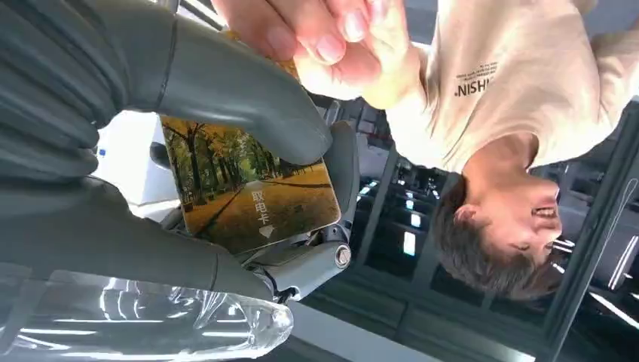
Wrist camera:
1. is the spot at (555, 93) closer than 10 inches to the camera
no
